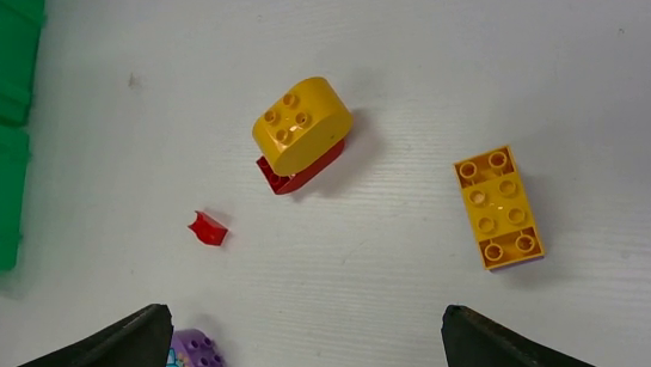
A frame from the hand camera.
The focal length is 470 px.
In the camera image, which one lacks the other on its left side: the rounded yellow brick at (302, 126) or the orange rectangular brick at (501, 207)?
the rounded yellow brick
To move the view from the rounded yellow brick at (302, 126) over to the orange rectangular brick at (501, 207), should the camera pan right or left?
right
